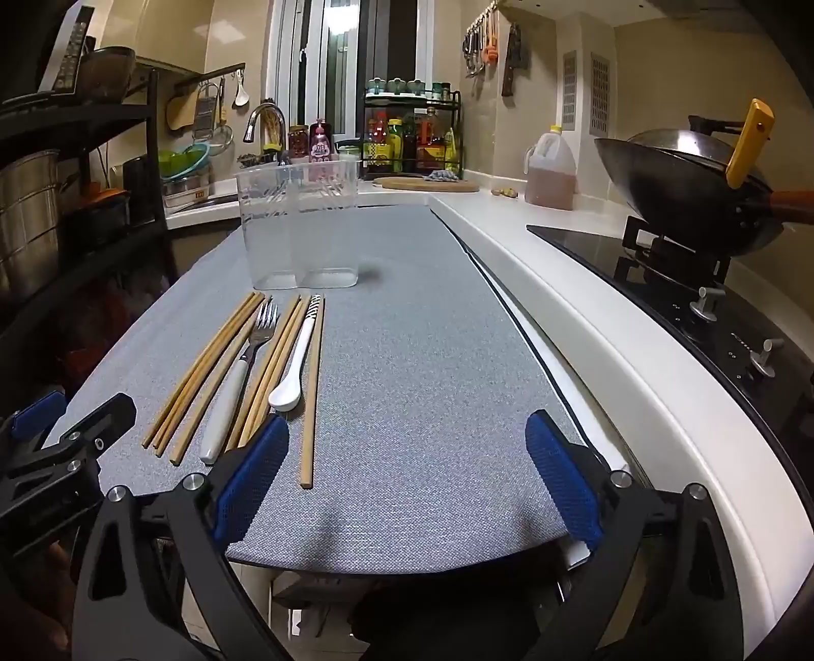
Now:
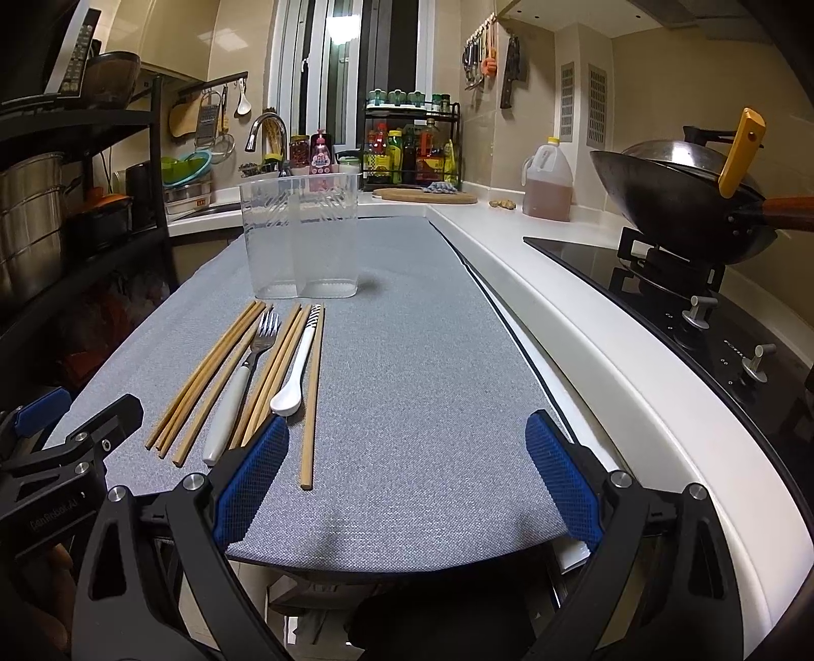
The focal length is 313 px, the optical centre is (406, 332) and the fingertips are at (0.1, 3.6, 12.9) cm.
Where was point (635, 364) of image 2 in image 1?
[644, 355]
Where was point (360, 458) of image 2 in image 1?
[361, 454]
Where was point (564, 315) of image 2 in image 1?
[572, 304]
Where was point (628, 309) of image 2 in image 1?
[634, 299]
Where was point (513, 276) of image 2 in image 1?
[518, 265]
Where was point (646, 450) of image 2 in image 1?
[654, 442]
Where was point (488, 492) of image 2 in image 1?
[495, 489]
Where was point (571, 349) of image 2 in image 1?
[577, 339]
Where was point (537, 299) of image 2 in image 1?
[542, 287]
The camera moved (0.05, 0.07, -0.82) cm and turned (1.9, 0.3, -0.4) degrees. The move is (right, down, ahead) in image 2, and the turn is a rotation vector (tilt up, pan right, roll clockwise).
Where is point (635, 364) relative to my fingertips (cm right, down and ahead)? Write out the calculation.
Match in image 1: (644, 355)
Lens distortion: too large to triangulate
Estimated depth ≈ 18.1 cm
Right of the camera ≈ 16.6 cm
Down from the camera ≈ 2.3 cm
From the fingertips = (right, down, depth) − fingertips = (16.6, 2.3, 18.1) − (0.1, 3.6, 12.9) = (16.5, -1.3, 5.2) cm
Would the fingertips close on that exact spot? no
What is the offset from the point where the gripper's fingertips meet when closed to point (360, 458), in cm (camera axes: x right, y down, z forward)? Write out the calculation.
Match in image 1: (361, 454)
Lens distortion: small
Without the rotation = (361, 454) rotated by (-1.9, -0.3, 0.4) degrees = (358, 466)
Shift in y = 466 − 458 = 8 px, too small to triangulate
Estimated depth ≈ 18.5 cm
Right of the camera ≈ -2.9 cm
Down from the camera ≈ 7.9 cm
From the fingertips = (right, down, depth) − fingertips = (-2.9, 7.9, 18.5) − (0.1, 3.6, 12.9) = (-3.0, 4.3, 5.6) cm
Would the fingertips close on that exact spot? no
